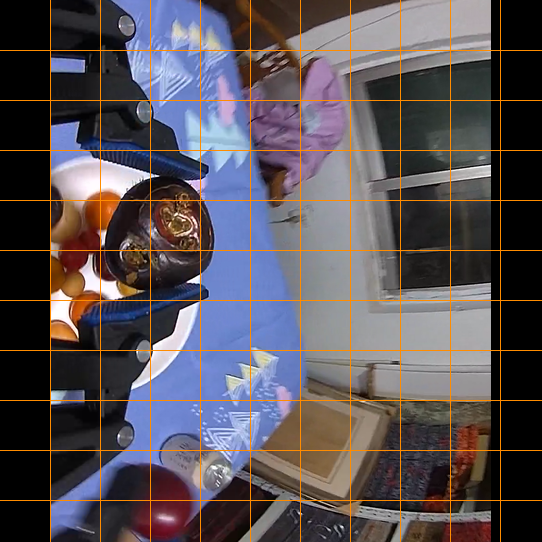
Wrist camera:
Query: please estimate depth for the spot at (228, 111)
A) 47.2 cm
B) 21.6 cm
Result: A
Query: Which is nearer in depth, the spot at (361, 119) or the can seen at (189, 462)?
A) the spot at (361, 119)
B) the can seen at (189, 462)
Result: B
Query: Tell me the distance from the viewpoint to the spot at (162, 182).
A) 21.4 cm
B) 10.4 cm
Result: B
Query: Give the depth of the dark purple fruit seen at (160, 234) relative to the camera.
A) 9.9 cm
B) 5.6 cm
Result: A
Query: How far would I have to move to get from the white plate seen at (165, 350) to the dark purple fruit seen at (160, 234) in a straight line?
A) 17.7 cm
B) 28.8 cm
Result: B
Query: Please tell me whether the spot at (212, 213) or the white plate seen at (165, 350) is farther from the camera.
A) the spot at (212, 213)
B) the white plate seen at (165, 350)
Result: A
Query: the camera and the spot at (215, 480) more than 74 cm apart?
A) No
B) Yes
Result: A
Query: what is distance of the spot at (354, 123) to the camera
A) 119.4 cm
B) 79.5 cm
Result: A
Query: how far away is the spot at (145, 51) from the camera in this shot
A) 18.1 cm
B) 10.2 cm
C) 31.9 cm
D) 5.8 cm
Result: C
